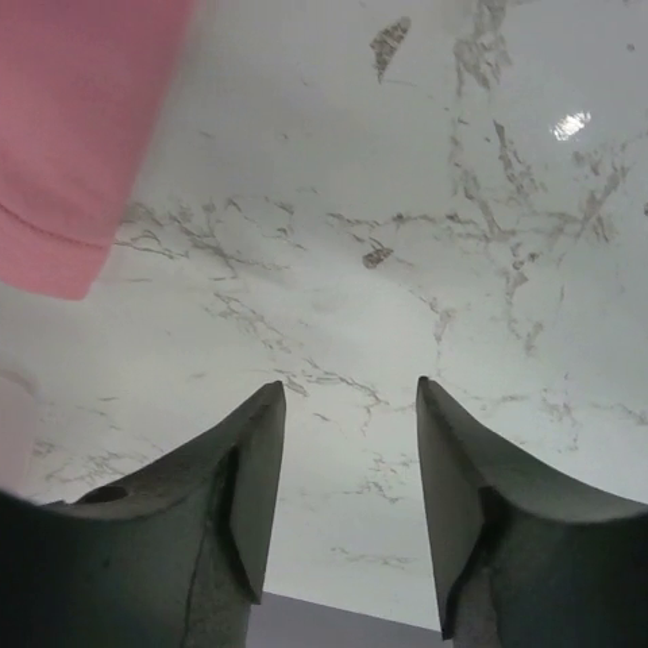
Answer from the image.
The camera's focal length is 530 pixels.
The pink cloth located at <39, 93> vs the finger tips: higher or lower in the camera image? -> higher
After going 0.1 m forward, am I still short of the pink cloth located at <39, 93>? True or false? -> false
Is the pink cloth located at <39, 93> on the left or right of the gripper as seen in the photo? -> left
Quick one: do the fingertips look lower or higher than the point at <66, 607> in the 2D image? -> higher
